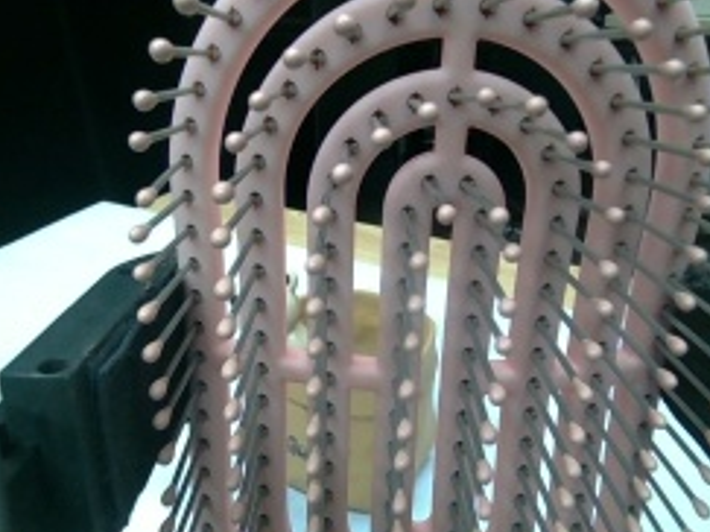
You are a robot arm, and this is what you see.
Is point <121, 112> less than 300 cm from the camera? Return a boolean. True
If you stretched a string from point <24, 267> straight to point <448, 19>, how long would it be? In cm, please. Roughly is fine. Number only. 53
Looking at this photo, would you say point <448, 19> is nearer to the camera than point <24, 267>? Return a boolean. True
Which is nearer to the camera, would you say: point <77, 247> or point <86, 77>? point <77, 247>
